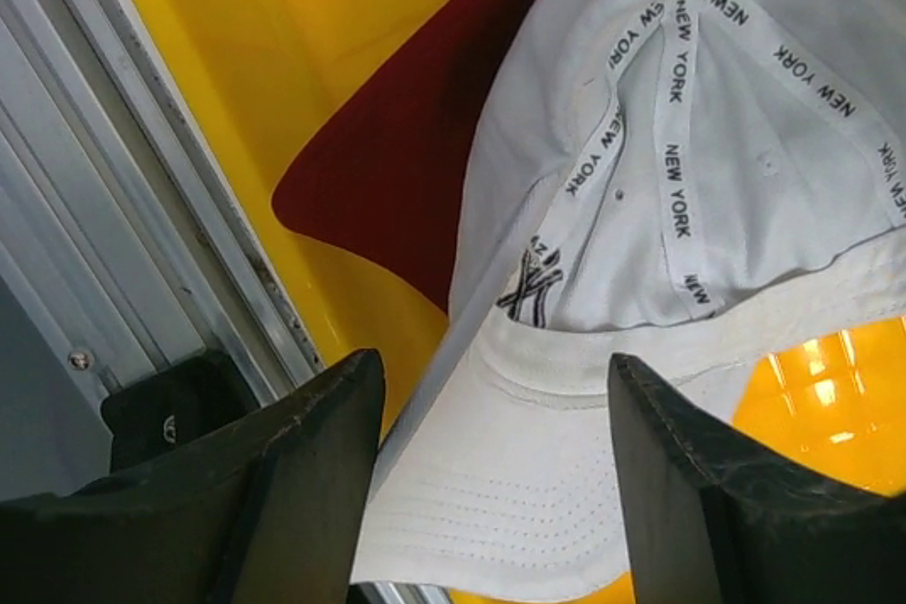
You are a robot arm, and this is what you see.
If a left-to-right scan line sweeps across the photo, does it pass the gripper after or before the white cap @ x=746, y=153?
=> before
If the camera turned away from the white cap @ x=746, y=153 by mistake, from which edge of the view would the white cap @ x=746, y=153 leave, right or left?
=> right
